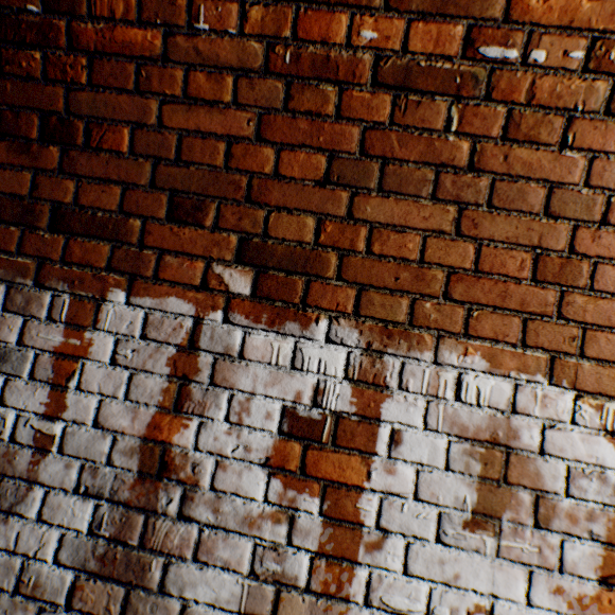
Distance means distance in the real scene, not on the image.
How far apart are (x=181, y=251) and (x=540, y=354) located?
3.57 feet

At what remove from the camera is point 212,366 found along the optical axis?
1015mm

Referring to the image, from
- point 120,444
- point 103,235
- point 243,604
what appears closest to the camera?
point 243,604

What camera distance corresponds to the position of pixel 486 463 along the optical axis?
91 cm

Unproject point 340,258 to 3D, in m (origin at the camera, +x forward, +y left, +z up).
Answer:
(1.01, -0.10, 0.15)

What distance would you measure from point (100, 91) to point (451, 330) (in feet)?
4.24

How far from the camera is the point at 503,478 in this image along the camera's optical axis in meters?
0.90

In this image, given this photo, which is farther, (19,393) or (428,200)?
(19,393)

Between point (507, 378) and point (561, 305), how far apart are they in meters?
0.25

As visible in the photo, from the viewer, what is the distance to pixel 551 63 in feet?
2.89

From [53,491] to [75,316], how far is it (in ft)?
1.67

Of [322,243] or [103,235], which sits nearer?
[322,243]

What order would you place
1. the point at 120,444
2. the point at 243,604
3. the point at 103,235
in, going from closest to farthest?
the point at 243,604 < the point at 120,444 < the point at 103,235

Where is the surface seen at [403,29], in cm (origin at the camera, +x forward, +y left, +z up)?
(92, -26, 76)

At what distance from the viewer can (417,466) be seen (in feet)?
3.02

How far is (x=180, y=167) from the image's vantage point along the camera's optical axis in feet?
3.50

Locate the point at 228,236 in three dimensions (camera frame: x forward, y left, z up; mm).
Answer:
(1047, 241, 216)

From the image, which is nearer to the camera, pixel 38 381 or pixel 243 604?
pixel 243 604

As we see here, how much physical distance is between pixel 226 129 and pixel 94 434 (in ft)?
3.24

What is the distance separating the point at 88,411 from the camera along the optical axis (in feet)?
3.37

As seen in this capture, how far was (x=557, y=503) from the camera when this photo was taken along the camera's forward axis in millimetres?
875

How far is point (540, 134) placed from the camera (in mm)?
917

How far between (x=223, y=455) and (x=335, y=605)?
483 mm
